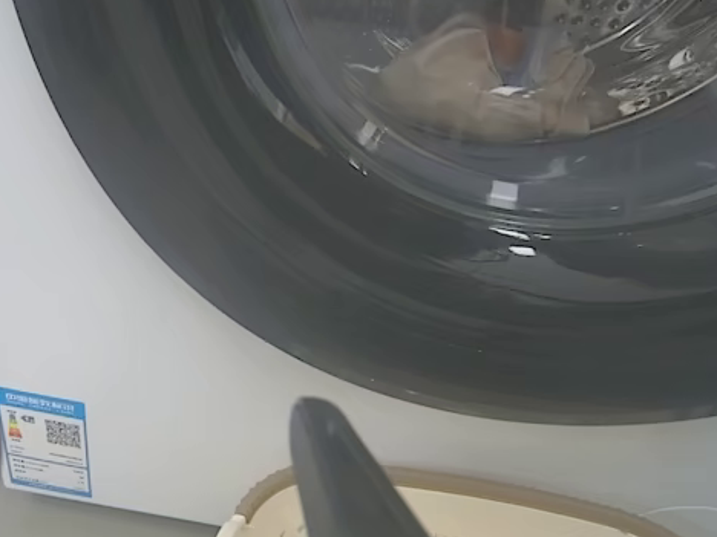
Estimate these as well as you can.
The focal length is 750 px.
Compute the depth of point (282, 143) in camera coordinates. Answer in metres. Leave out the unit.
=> 0.348
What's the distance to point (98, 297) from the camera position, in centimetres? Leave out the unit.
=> 41.3
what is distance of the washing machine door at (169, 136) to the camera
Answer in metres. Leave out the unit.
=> 0.328
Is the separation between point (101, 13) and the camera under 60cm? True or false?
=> True
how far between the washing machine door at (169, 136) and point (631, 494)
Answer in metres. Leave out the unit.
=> 0.361
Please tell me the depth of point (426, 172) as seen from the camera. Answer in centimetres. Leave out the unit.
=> 37.2
